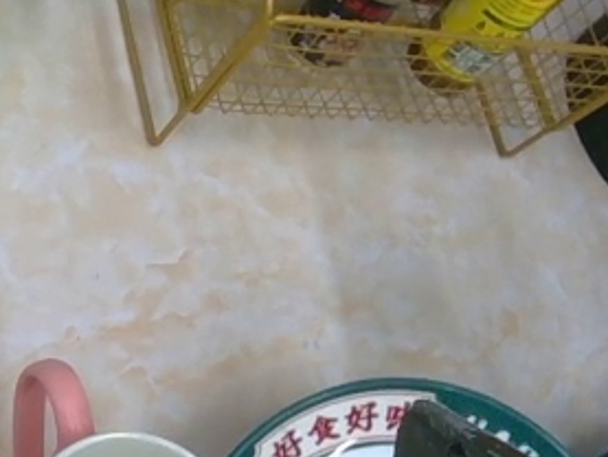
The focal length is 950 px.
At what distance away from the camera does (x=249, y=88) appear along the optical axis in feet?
1.800

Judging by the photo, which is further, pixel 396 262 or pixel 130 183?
pixel 396 262

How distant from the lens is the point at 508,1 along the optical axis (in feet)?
1.710

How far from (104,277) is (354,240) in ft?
0.514

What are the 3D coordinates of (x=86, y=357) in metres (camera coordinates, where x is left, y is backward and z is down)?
(0.100, -0.426, 0.059)

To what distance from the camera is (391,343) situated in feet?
1.735

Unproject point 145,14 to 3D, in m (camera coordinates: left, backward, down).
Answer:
(0.090, -0.535, -0.120)

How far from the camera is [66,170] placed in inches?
18.24

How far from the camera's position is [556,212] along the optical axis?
650 millimetres

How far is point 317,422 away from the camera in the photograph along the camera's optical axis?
1.335ft

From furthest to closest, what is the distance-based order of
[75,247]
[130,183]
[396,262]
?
[396,262]
[130,183]
[75,247]

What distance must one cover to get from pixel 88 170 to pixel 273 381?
0.460 feet

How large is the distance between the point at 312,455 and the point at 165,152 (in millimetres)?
183

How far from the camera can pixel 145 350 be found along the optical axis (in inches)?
17.50

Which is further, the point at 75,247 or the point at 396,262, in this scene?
the point at 396,262

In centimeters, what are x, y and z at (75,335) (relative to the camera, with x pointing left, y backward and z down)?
(10.6, -42.8, 4.9)

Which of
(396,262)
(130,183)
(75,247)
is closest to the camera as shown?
(75,247)

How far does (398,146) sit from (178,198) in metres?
0.162

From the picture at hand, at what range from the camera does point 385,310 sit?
537mm

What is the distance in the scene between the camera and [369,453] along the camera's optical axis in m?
0.417

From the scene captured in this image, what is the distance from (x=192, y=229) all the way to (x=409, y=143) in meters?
0.173

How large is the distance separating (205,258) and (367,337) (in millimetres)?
101
